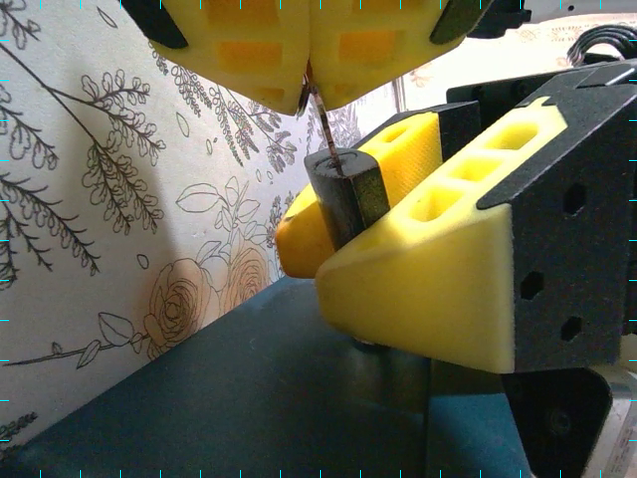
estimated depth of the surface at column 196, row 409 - 7.8 cm
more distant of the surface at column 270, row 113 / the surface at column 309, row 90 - The surface at column 270, row 113
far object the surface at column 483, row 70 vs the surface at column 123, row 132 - The surface at column 483, row 70
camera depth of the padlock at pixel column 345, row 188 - 8.5 cm
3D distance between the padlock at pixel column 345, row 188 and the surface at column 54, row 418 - 7.2 cm
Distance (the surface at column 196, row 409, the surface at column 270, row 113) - 11.3 cm
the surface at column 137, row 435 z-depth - 7.1 cm
